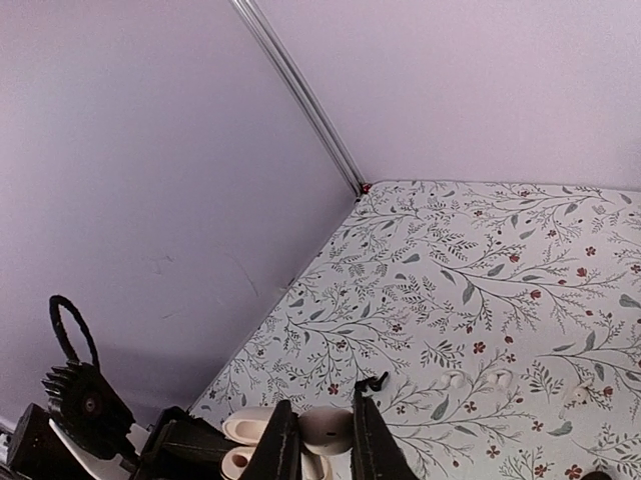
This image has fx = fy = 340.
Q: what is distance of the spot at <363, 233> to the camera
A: 68.2 centimeters.
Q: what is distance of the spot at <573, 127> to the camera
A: 40.2 centimeters.
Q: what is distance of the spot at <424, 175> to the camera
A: 69.8 centimeters.
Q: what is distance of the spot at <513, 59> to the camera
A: 39.5 centimeters.
